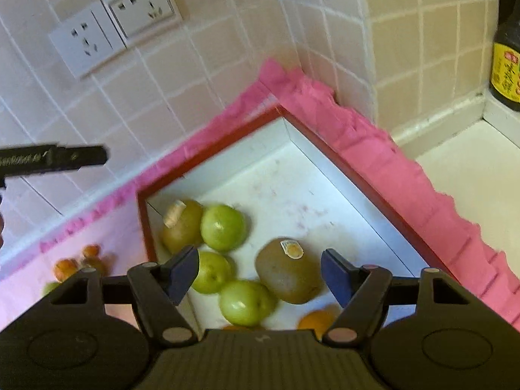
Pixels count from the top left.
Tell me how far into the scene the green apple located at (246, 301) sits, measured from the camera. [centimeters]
It's 23.4 cm away.
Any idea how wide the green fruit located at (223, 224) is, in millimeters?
I'd put it at 49 mm.
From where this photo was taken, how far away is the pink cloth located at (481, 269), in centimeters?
20.1 cm or so.
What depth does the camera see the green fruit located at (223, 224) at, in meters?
Around 0.294 m.
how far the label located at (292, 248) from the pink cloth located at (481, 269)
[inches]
About 7.4 in.
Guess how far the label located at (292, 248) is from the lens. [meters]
Depth: 0.244 m.
